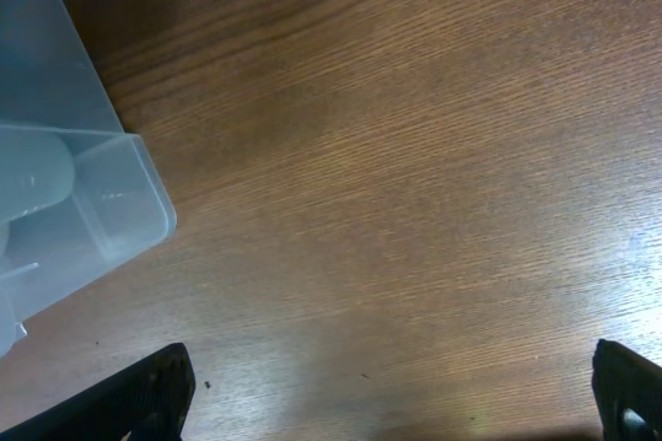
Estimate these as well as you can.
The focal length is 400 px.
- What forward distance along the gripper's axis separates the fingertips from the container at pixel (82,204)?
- 199 mm
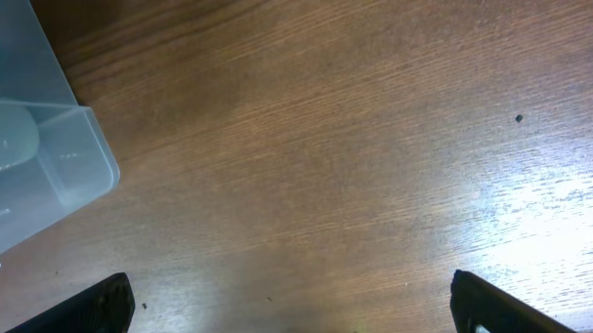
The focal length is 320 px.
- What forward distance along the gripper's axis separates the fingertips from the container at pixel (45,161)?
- 199 mm
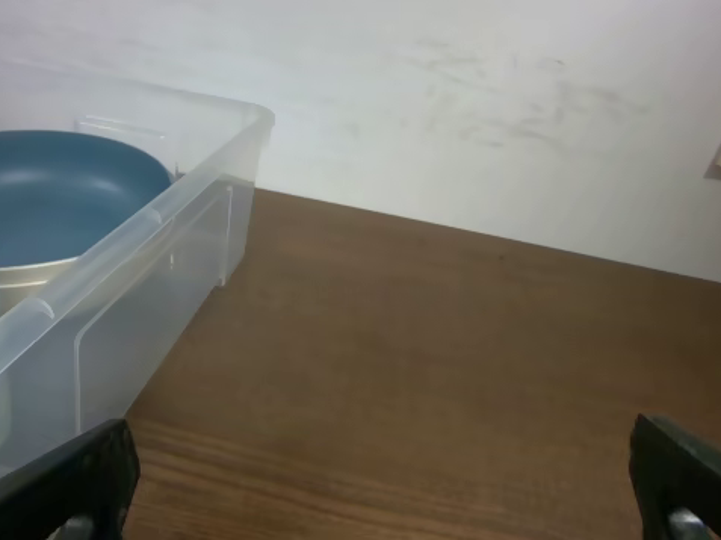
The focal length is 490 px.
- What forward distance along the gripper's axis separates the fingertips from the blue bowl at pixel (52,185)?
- 344 mm
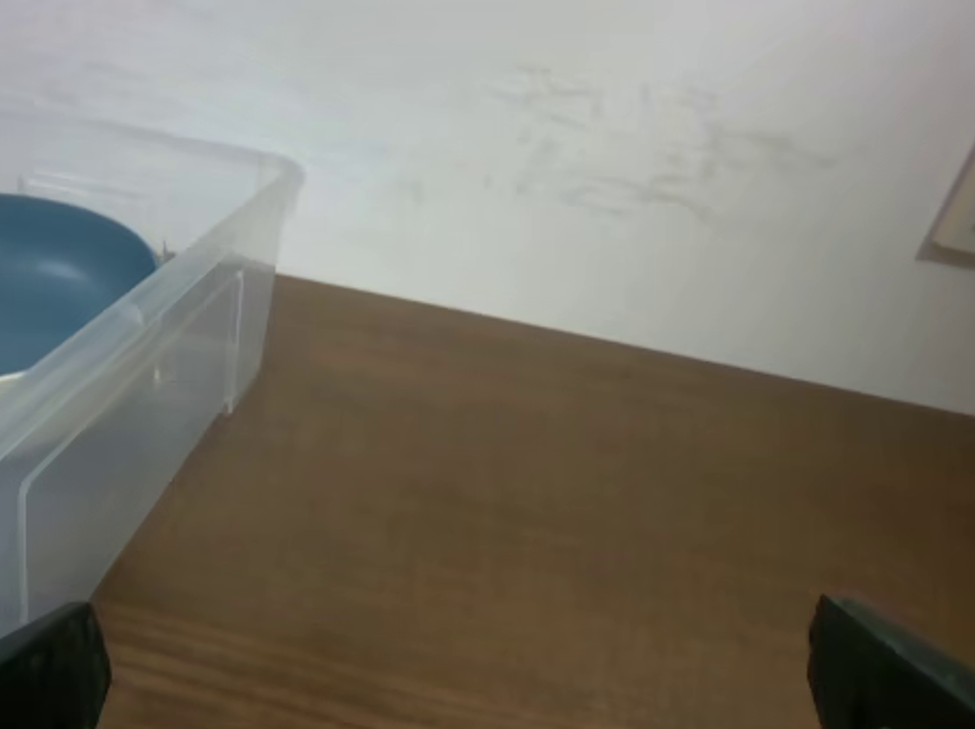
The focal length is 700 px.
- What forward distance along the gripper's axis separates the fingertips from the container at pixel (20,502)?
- 103 mm
